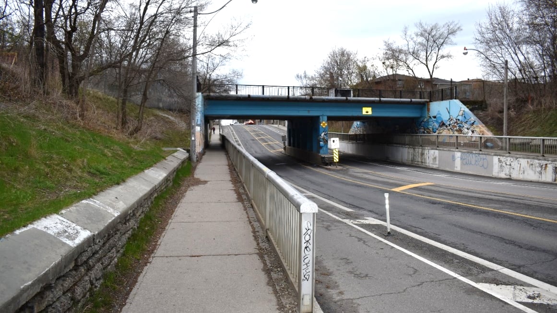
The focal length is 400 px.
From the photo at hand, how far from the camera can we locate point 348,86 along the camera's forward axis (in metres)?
76.7

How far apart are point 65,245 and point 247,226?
4523mm

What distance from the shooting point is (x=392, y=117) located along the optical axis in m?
38.2

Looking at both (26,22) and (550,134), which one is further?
(550,134)

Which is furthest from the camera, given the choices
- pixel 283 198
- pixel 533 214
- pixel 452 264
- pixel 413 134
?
pixel 413 134

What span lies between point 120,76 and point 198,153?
6.98 metres

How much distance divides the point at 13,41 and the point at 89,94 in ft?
56.9

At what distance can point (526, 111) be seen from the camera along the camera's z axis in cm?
3450

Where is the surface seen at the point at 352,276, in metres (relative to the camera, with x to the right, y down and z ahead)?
(1.15, 1.87, 6.28)

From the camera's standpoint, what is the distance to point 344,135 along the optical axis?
5356 cm

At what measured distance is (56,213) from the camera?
480 cm

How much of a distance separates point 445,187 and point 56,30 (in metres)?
17.0

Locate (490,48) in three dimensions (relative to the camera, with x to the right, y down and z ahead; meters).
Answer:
(19.99, -10.22, 37.94)

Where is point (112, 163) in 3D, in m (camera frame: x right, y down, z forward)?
(-3.87, 0.17, 9.35)

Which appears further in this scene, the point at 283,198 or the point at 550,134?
the point at 550,134

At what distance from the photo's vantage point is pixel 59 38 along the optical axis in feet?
52.1

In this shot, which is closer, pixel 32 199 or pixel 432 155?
pixel 32 199

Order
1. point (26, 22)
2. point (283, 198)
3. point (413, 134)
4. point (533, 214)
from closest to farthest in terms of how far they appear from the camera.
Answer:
point (283, 198)
point (533, 214)
point (26, 22)
point (413, 134)

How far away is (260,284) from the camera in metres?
5.07

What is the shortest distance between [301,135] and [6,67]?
34543 millimetres

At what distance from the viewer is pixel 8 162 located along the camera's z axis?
6137 mm

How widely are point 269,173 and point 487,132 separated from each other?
31749 millimetres

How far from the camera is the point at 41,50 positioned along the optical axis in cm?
1287
